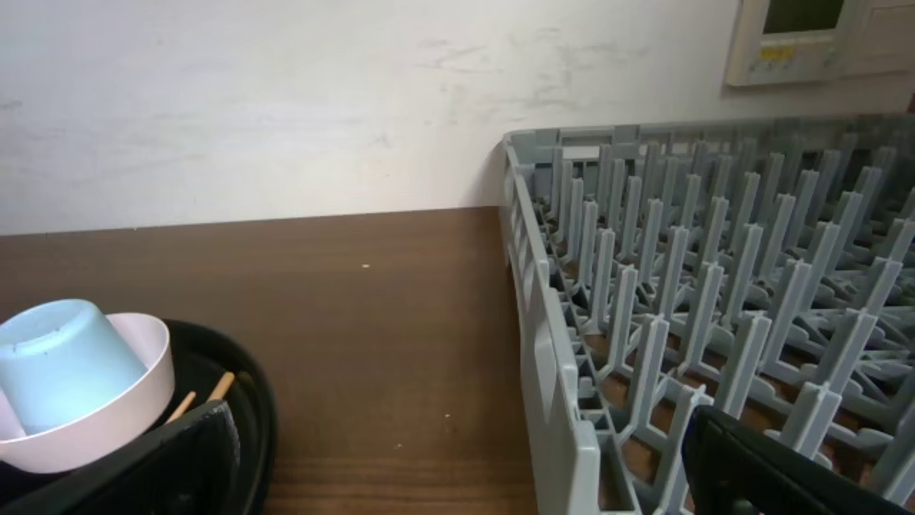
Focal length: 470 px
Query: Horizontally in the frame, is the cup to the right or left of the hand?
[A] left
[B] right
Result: A
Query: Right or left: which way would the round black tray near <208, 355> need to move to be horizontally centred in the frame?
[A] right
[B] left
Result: A
